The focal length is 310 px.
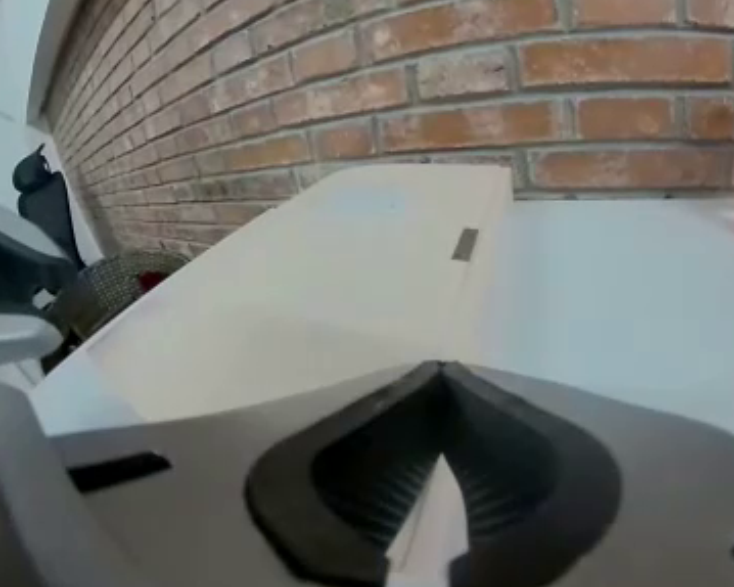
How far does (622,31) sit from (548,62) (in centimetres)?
8.3

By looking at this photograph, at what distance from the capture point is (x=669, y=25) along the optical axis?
12.1cm

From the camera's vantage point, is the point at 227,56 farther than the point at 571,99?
Yes

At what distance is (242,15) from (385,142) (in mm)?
315

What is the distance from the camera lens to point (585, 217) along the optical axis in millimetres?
263

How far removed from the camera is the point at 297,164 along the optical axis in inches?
18.79

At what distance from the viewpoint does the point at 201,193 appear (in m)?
0.687

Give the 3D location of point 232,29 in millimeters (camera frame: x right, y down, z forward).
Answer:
(-244, -394, 375)

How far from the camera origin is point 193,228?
81.5 cm

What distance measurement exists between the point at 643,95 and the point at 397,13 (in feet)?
0.944

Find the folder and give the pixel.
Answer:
(336,260)

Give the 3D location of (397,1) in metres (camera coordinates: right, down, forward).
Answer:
(0.016, -0.318, 0.244)

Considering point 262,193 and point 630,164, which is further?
point 262,193

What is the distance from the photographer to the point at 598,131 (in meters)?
0.229

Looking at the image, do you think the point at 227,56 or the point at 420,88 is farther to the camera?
the point at 227,56

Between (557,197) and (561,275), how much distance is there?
140 millimetres

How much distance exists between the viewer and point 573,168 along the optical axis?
10.62 inches

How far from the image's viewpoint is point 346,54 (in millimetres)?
317
